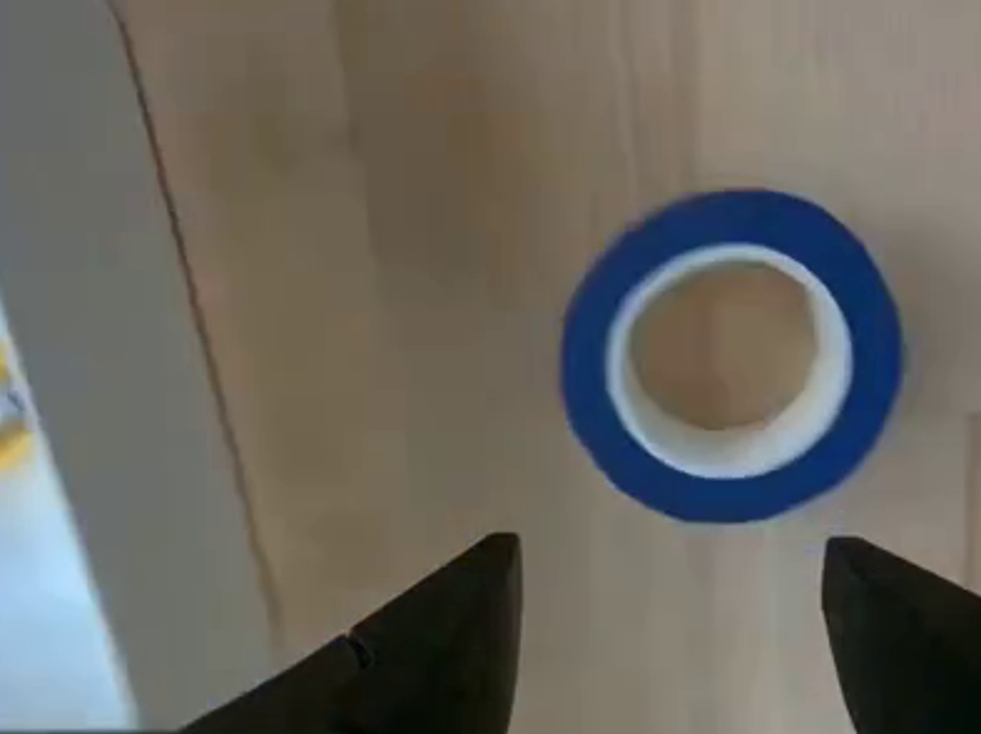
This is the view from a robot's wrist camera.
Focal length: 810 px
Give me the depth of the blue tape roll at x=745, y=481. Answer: Depth: 15.0cm.
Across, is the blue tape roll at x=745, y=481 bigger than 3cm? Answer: yes
